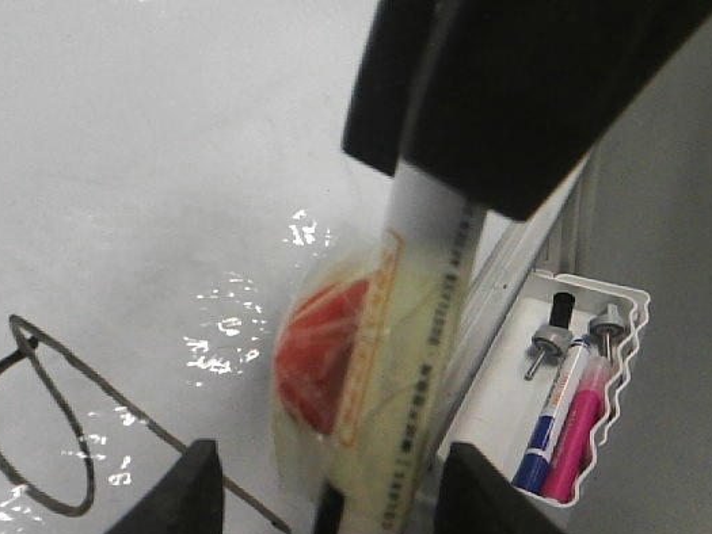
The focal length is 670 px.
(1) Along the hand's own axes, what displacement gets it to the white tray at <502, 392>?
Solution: 5.0 inches to the right; 6.2 inches down; 12.7 inches forward
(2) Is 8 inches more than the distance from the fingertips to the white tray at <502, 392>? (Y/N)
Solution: N
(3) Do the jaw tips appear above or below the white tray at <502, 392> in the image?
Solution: below
